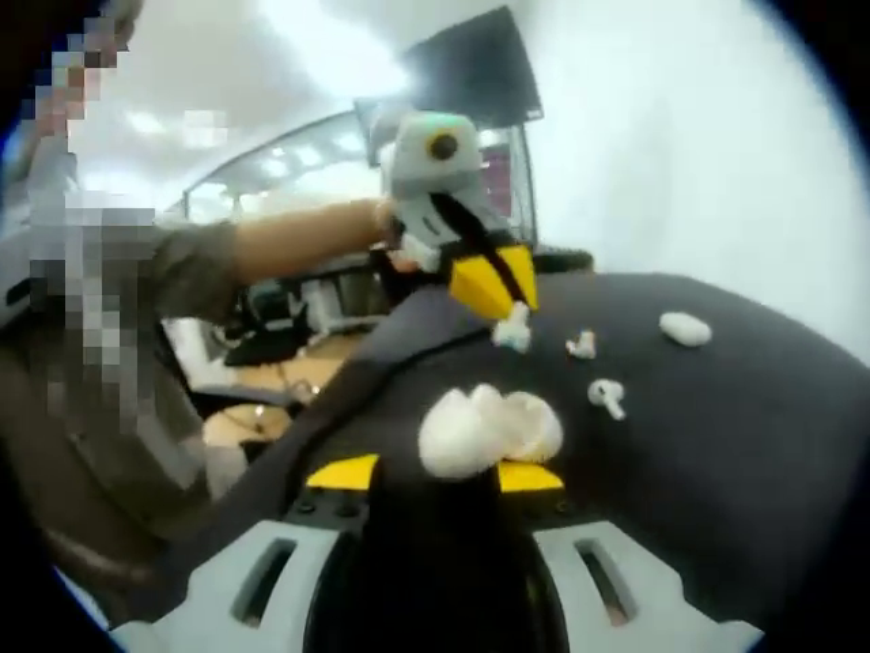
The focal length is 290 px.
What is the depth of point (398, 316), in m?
0.408
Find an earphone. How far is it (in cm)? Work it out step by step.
Location: (513, 327)
Endpoints: (499, 321), (530, 330)
Span in pixels = sqrt((530 - 499)**2 + (330 - 321)**2) = 32 px
Physical span ~ 1.8 cm
Depth = focal length * physical span / span in pixels = 290 * 1.8 / 32 = 16.3 cm
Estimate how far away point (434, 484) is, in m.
0.116
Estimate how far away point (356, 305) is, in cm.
264.4
